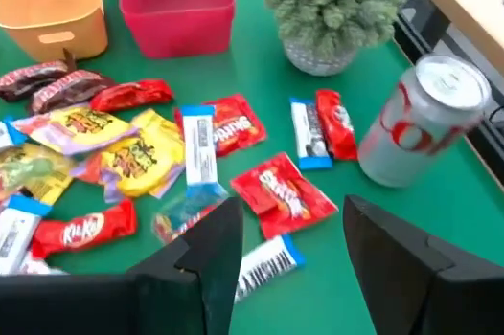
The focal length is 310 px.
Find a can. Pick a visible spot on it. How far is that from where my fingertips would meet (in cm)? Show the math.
Where the fingertips would meet: pixel (291, 215), depth ≈ 10.9 cm
Can: pixel (423, 122), depth ≈ 23.1 cm
Ahead = object depth − fingertip depth = 23.1 − 10.9 = 12.2 cm
Right of the fingertips ≈ 11.1 cm
Down from the fingertips ≈ -4.8 cm
Total distance = √(ahead² + right² + down²) = √(12.2² + 11.1² + (-4.8)²) = 17.2 cm
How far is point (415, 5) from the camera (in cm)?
100.6
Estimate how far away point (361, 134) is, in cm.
35.0
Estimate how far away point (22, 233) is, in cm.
24.6
